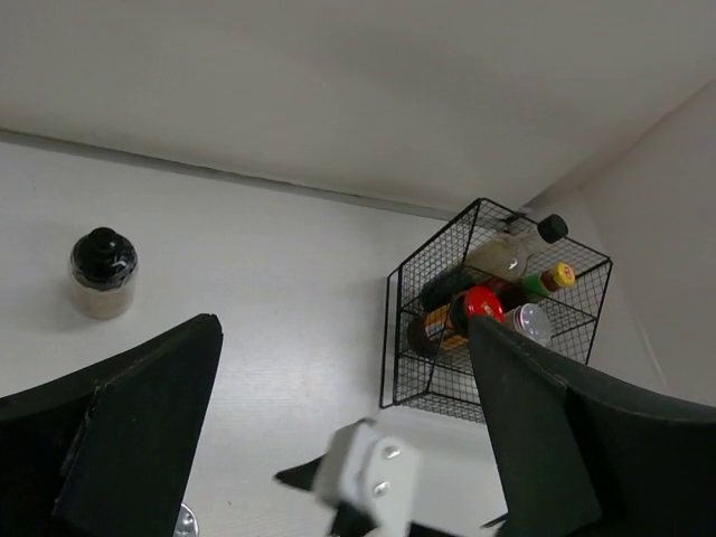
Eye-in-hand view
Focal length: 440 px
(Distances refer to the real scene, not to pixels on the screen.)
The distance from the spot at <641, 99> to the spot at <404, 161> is 15.4 inches.
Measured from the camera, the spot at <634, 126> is 30.0 inches away.
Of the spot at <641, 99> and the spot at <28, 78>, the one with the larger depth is the spot at <641, 99>.
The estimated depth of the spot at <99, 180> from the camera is 22.5 inches.
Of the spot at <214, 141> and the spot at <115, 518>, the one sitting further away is the spot at <214, 141>.
